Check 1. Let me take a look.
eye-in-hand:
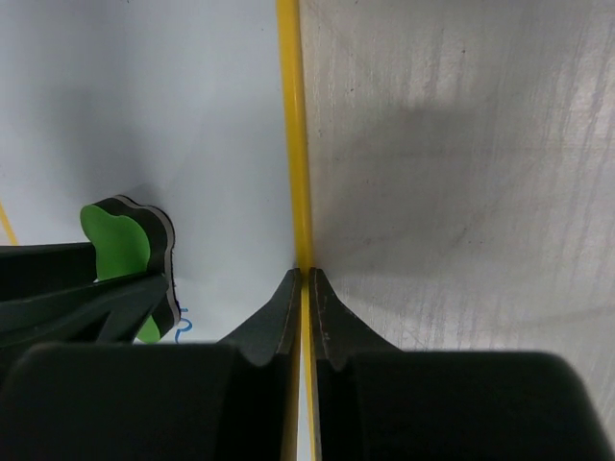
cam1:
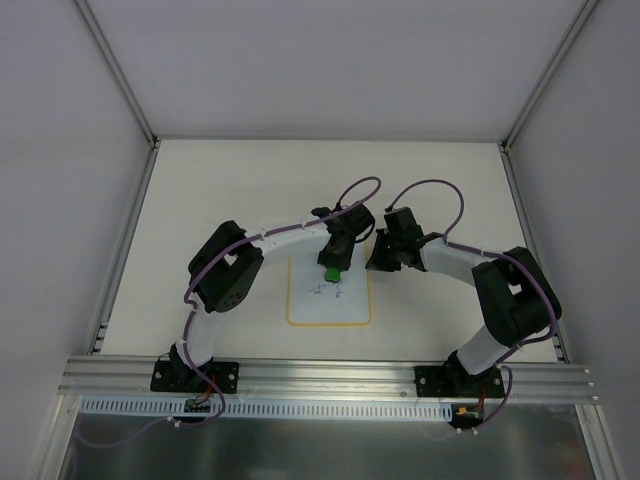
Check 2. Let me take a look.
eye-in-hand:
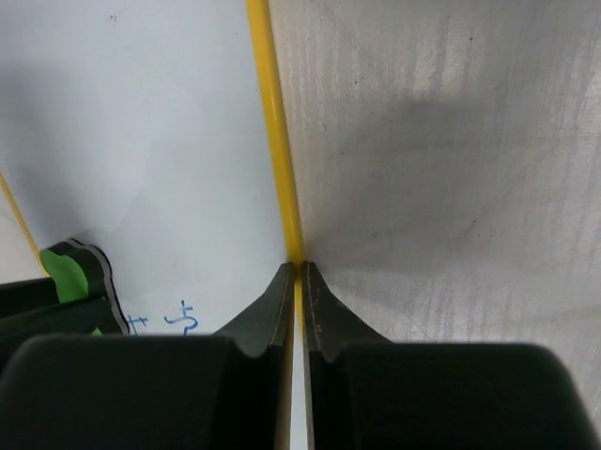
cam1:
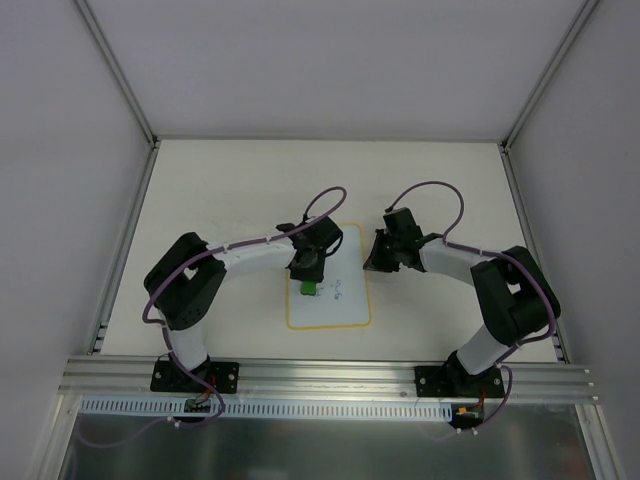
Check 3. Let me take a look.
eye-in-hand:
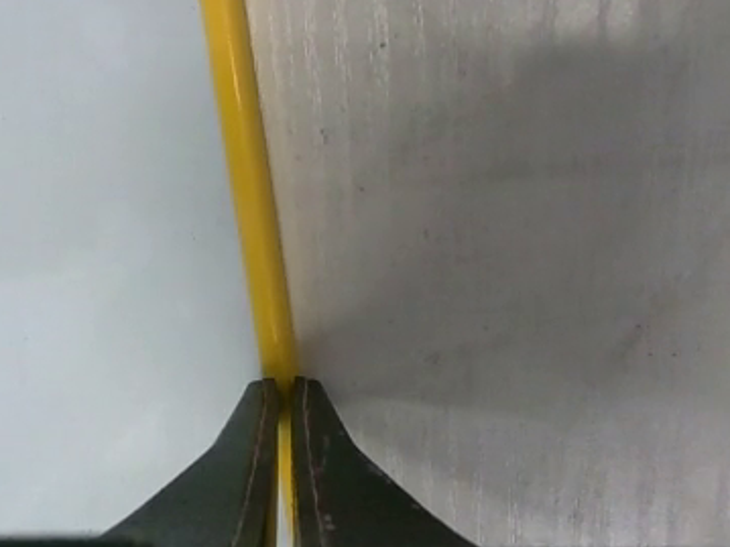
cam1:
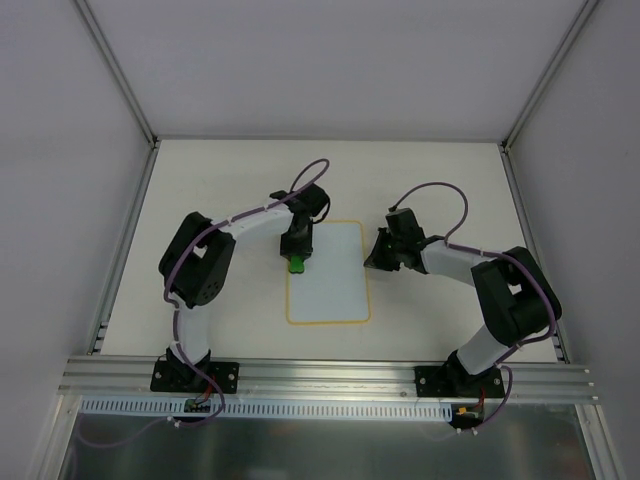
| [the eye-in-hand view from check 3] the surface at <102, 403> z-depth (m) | 0.176 |
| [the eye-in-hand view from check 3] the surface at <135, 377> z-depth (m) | 0.169 |
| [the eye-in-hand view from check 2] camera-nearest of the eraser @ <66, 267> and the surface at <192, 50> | surface at <192, 50> |
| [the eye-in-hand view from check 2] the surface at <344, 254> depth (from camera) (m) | 0.142 |
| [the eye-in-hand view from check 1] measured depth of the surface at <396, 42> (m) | 0.108 |
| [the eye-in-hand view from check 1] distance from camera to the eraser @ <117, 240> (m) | 0.167 |
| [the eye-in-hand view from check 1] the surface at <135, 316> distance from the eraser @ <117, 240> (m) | 0.035 |
